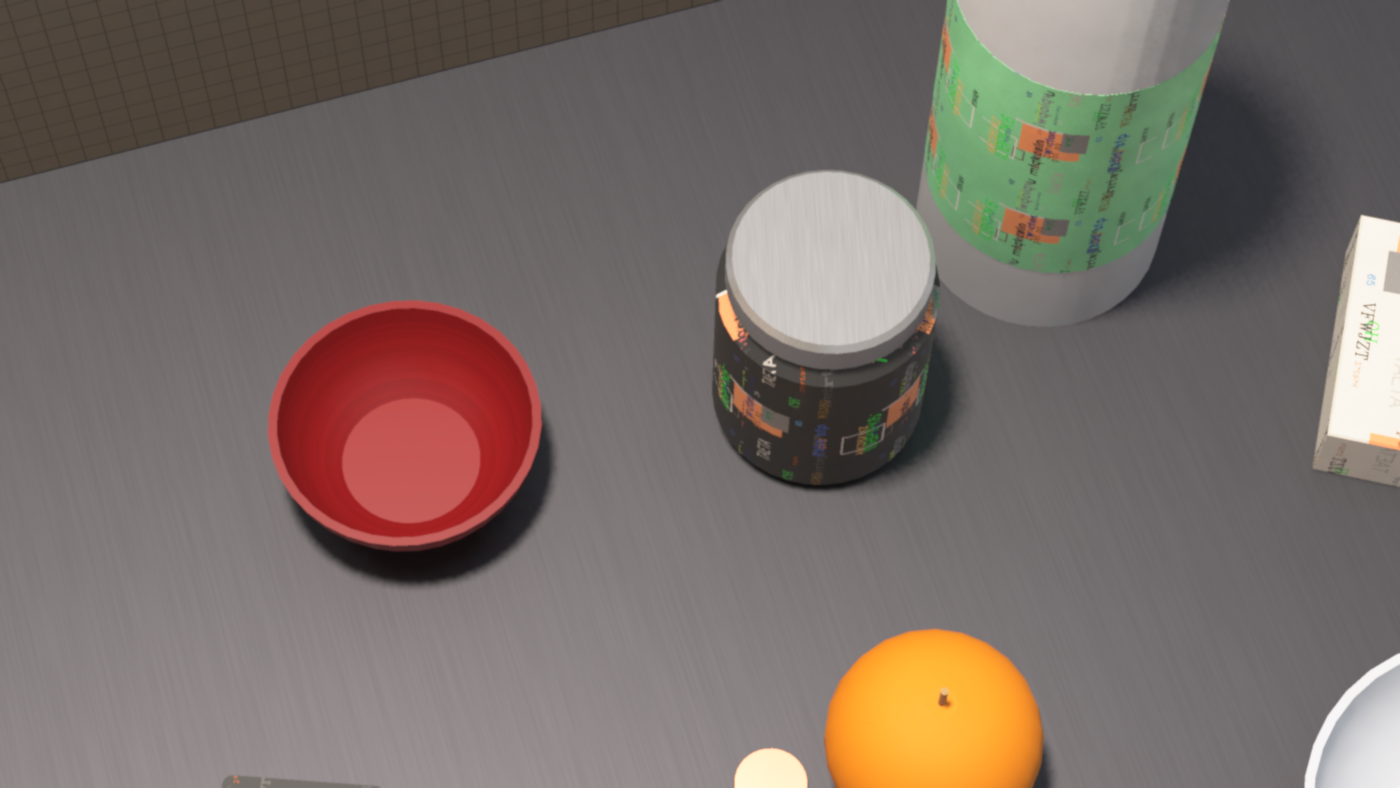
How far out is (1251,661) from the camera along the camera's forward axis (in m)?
1.050

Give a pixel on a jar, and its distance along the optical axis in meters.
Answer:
[823,326], 0.991 meters

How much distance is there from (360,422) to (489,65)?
0.509 feet

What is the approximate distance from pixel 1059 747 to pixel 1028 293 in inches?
6.35

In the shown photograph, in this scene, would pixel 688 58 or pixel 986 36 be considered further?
pixel 688 58

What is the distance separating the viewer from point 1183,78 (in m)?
0.978

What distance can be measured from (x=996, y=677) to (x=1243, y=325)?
7.75 inches

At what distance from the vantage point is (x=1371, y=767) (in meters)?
1.020

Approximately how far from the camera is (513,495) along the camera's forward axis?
104.0 centimetres

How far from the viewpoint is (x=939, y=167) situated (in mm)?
1063

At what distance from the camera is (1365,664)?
1.050 metres

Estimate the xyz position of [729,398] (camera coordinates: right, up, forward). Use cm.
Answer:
(1.0, -0.2, 105.1)

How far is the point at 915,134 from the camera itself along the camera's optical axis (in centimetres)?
114.2

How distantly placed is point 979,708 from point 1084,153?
7.15 inches

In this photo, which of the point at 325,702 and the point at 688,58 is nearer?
the point at 325,702

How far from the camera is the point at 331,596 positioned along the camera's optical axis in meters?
1.057

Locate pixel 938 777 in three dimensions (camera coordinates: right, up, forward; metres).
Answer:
(0.074, -0.120, 0.968)

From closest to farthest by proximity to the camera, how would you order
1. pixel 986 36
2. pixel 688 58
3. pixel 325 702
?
pixel 986 36 < pixel 325 702 < pixel 688 58
